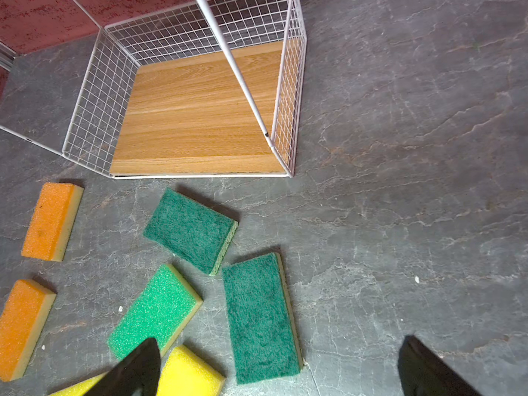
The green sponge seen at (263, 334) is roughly seven centimetres across.
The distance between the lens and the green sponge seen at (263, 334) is twenty-six centimetres.
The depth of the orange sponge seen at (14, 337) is thirty-six centimetres.
